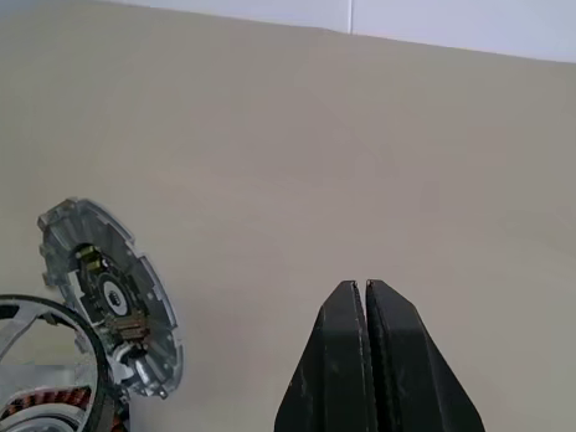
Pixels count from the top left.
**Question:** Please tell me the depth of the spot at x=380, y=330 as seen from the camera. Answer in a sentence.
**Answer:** Along the camera's viewing axis, the spot at x=380, y=330 is 77 millimetres out.

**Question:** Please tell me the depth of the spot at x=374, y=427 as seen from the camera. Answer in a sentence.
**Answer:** Along the camera's viewing axis, the spot at x=374, y=427 is 63 millimetres out.

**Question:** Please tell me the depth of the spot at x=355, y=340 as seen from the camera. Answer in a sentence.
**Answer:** Along the camera's viewing axis, the spot at x=355, y=340 is 75 millimetres out.

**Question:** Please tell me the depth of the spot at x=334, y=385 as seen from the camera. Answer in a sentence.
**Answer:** Along the camera's viewing axis, the spot at x=334, y=385 is 68 millimetres out.

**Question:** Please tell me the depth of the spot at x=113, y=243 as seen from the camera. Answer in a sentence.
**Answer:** Along the camera's viewing axis, the spot at x=113, y=243 is 184 millimetres out.

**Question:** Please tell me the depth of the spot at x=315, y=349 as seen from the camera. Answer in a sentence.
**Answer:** Along the camera's viewing axis, the spot at x=315, y=349 is 77 millimetres out.

